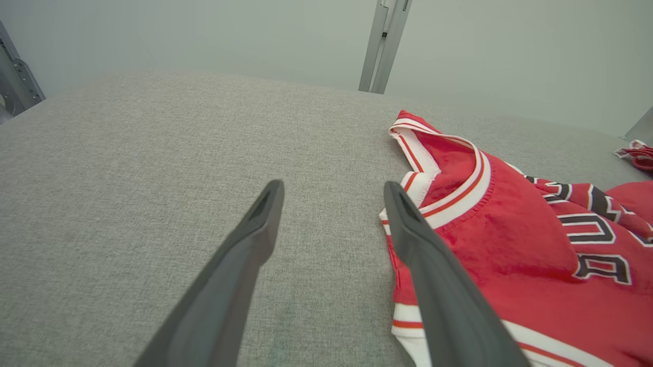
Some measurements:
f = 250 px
1. Which one is more distant from the lens: point <546, 177> or the garment at <510, 239>?
Point <546, 177>.
2. Along the optical axis, what's the offset from point <358, 336> to point <321, 55>?
Around 536 mm.
3. Depth of point <551, 315> from the viewer?
Around 162 mm.
4. Please tell me whether point <427, 254> or point <151, 251> is farther from the camera.
Point <151, 251>.
5. Tell me the distance between point <551, 315> and the garment at <510, 239>.
Around 56 mm.
6. From the camera, how far is point <567, 136>?
Around 412 mm.
7. Estimate, in the real 3D scene, the distance from point <546, 177> to point <151, 251>.
Around 400 mm.
